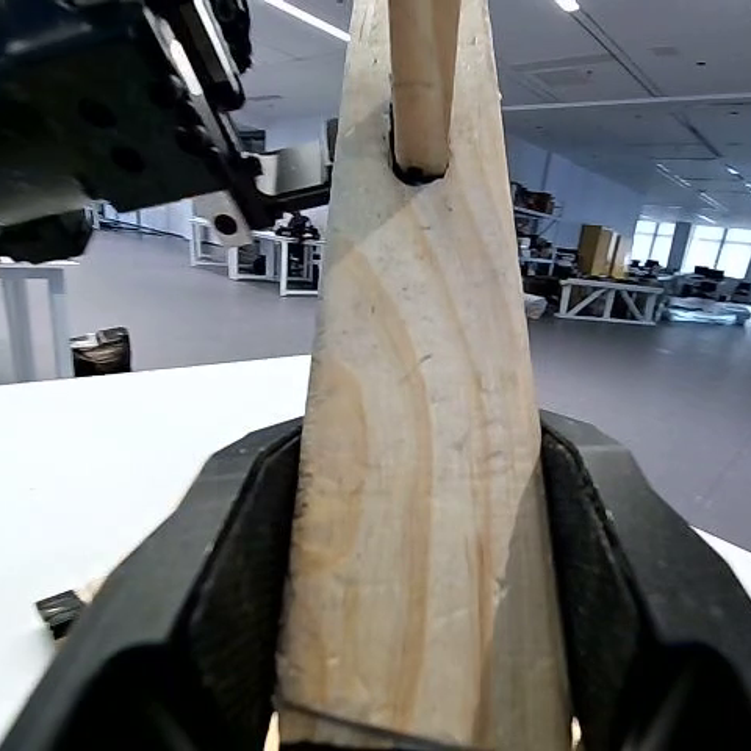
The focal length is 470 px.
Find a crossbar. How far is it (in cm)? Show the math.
Pixel: (421, 77)
Opposite edges: (391, 92), (452, 92)
Size in pixels = 452 − 391 = 61 px
True size ≈ 1.0 cm
Distance from the camera = focal length × true size ÷ size in pixels = 470 × 1.0 ÷ 61 = 7.7 cm
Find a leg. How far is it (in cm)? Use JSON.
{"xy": [424, 470], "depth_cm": 7.5}
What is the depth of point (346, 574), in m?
0.070
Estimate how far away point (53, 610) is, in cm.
30.6
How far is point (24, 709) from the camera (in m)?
0.047
